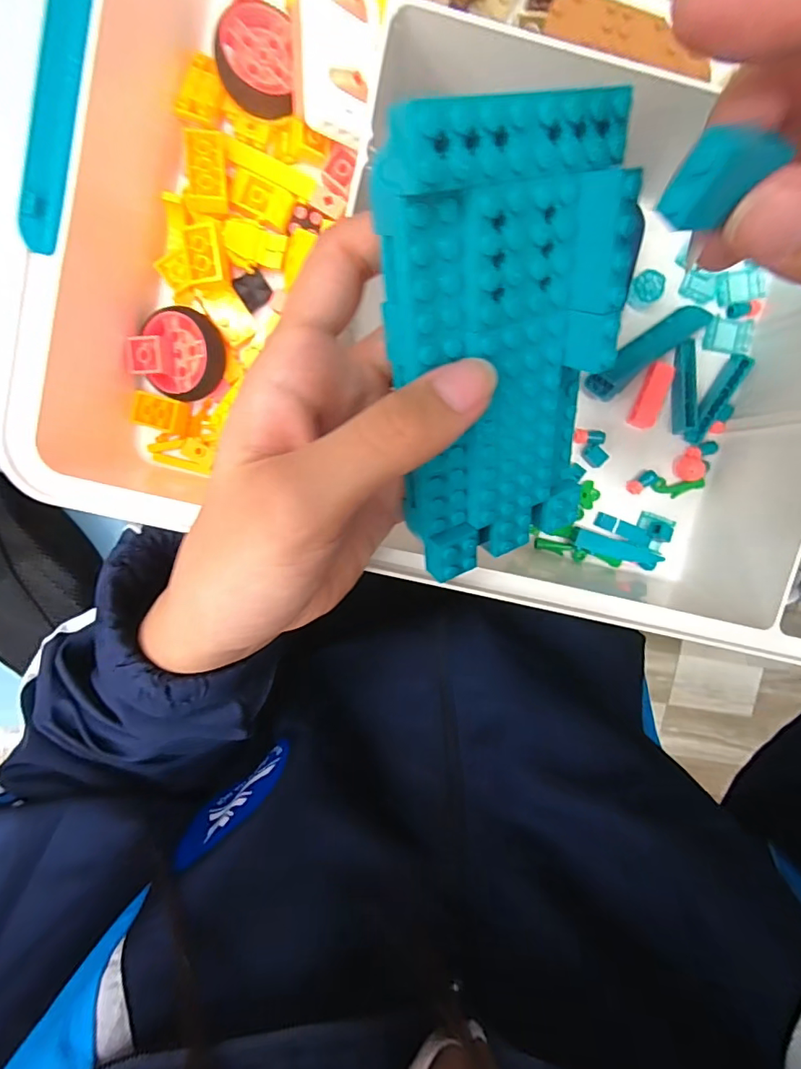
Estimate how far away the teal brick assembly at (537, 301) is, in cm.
14.4
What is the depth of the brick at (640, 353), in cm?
25.1
